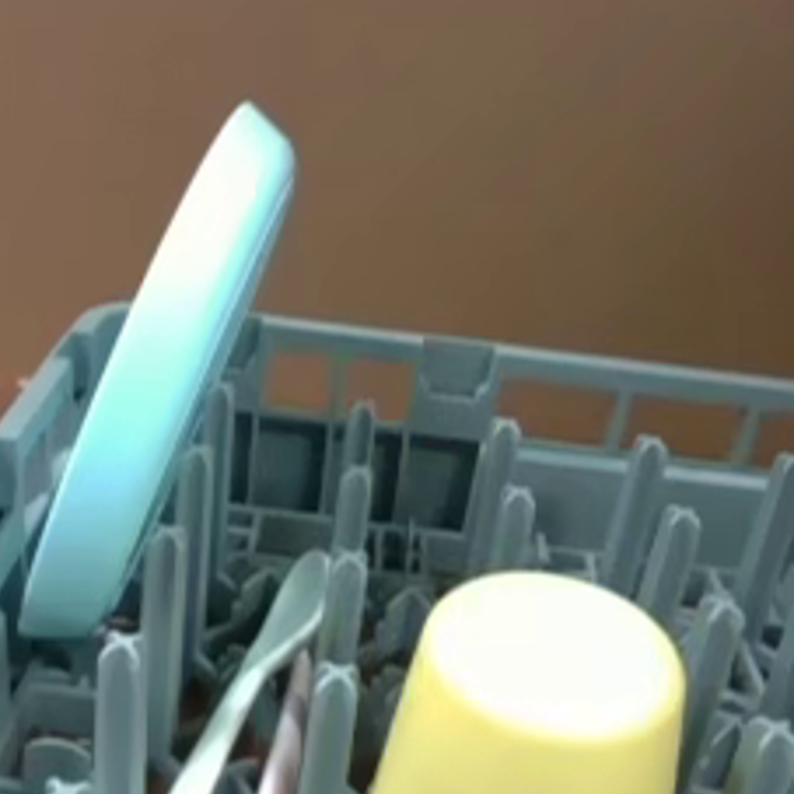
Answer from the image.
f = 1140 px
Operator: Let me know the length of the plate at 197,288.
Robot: About 15.2 cm
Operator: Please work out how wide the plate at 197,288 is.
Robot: About 2.4 cm
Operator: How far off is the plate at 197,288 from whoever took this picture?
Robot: About 28.3 cm
